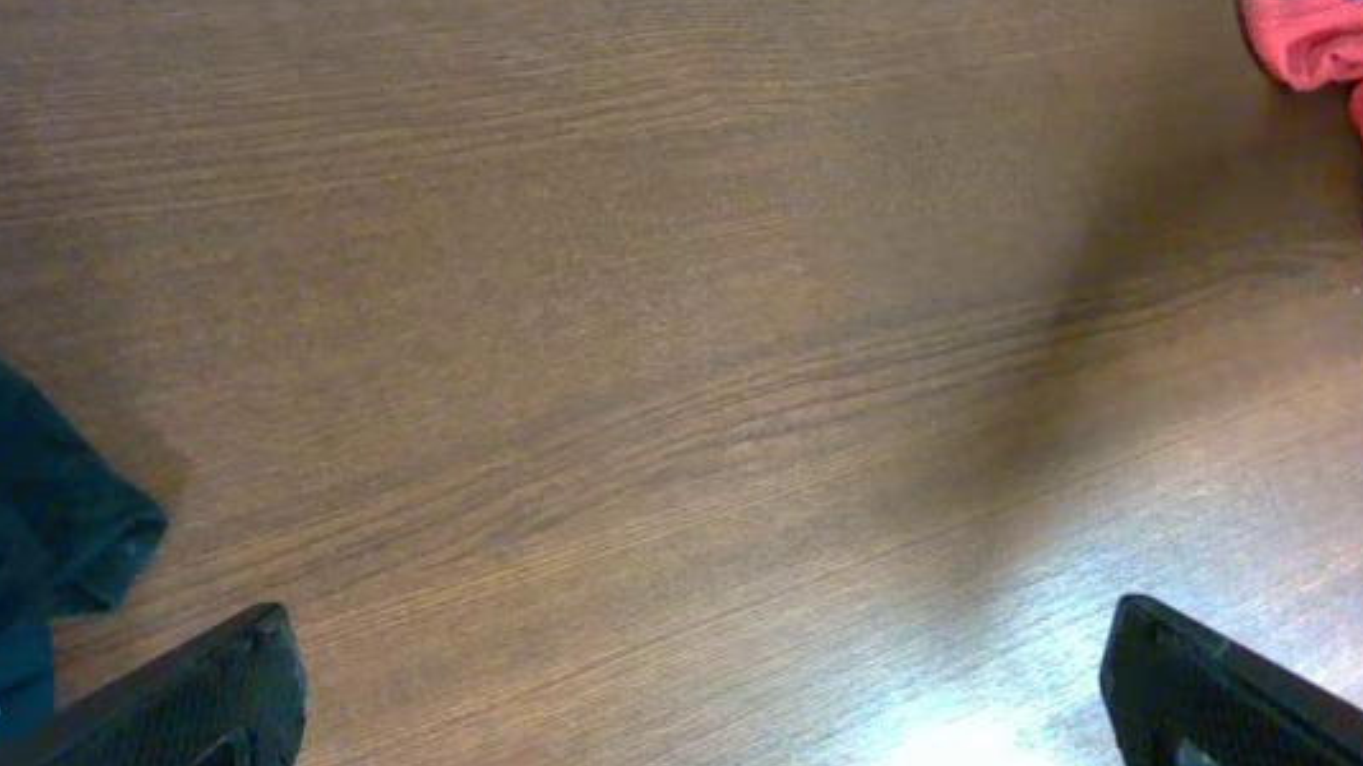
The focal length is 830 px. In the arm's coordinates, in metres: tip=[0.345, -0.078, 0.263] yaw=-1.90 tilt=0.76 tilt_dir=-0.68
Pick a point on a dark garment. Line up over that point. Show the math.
Dark garment: pixel (34, 527)
Where the gripper would land: (505, 580)
Error right in the picture ≈ -0.159 m
Error up in the picture ≈ 0.017 m
Picture right, in the arm's axes = (cos(yaw), sin(yaw)) = (cos(-1.90), sin(-1.90)) = (-0.323, -0.946)
Picture up, in the arm's axes = (-sin(yaw), cos(yaw)) = (0.946, -0.323)
Move = error right × picture right + error up × picture up = -0.159 × (-0.323, -0.946) + 0.017 × (0.946, -0.323) = (0.067, 0.145) m
Target = tip + move = (0.345, -0.078) + (0.067, 0.145) = (0.412, 0.067) m
Distance to move = √(0.067² + 0.145²) = 0.160 m
Already lined up (within 0.02 m)? 0.160 ≥ 0.02, so no
